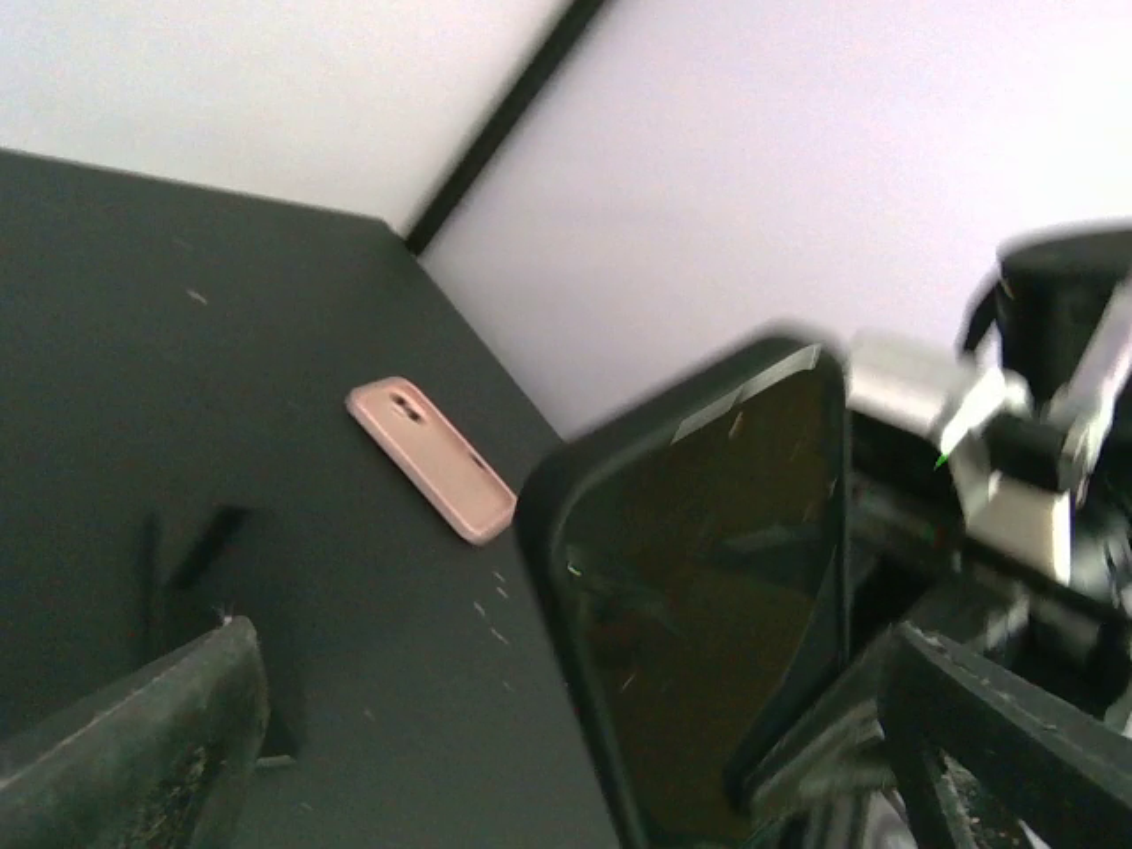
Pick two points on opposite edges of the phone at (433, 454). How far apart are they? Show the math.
True size ≈ 16.5 cm
Edges: (370, 383), (502, 531)
Apparent size = √((502 − 370)² + (531 − 383)²) = 198 px
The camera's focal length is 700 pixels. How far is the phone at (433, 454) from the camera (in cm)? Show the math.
Depth = focal length × true size / apparent size = 700 × 16.5 / 198 = 58.3 cm
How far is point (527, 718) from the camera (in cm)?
45.3
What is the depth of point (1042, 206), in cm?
57.0
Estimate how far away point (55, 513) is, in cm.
34.1
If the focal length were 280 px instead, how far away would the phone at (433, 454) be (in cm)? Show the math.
Depth = focal length × true size / apparent size = 280 × 16.5 / 198 = 23.3 cm
